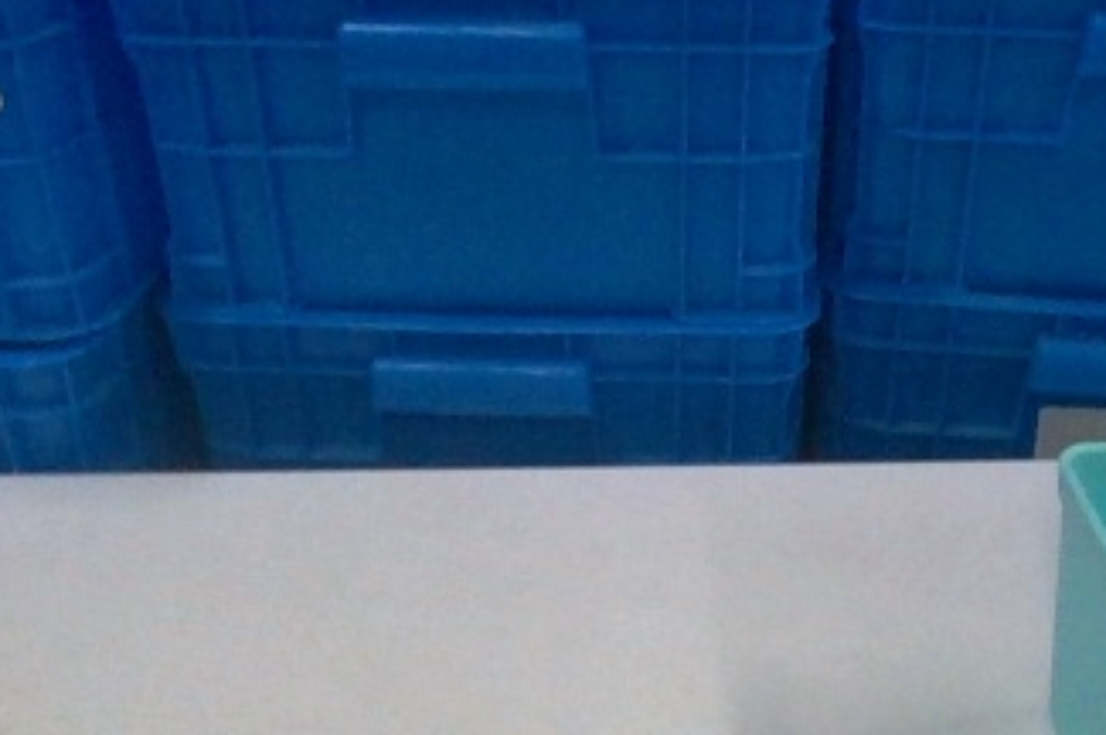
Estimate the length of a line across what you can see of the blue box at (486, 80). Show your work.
True size ≈ 29.2 cm
Edge pixels: (140, 77), (820, 84)
Apparent size = √((820 − 140)² + (84 − 77)²) = 680 px
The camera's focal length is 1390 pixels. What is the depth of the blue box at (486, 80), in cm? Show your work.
Distance from the camera = focal length × true size / apparent size = 1390 × 29.2 / 680 = 59.7 cm
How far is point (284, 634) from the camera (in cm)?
52.4
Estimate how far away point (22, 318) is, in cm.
60.2
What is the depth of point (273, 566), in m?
0.559
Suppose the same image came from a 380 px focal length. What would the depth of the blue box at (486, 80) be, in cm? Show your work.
Distance from the camera = focal length × true size / apparent size = 380 × 29.2 / 680 = 16.3 cm
